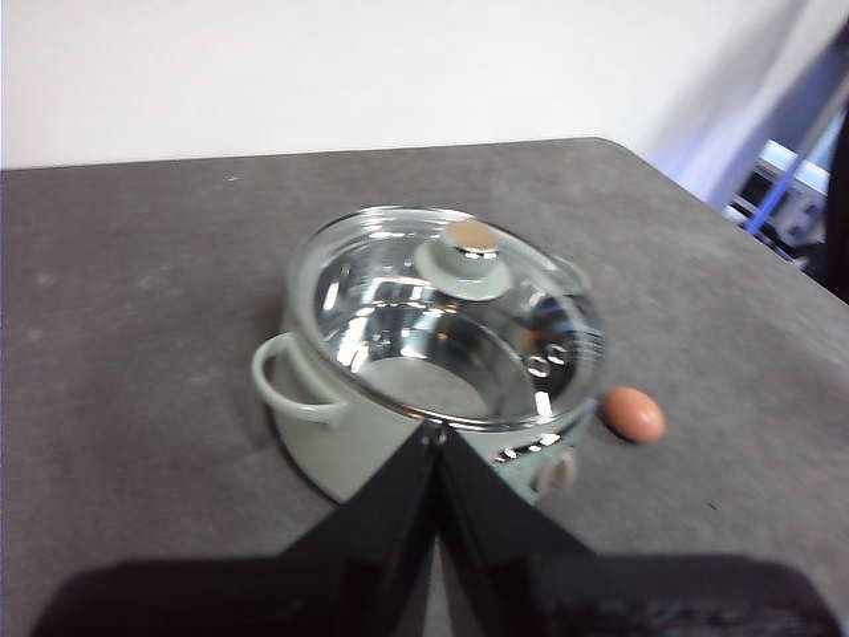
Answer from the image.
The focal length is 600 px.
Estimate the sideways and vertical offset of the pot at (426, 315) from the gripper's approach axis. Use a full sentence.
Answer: To line the gripper up with the pot at (426, 315) in its own frame, it should move 0.7 cm left and 10.8 cm down.
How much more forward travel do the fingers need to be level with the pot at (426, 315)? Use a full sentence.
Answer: Only counting the approach direction, the pot at (426, 315) is forward of the fingertip plane by 37.7 cm.
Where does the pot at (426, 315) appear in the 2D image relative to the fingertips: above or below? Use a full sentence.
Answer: The pot at (426, 315) appears above the fingertips in the 2D image.
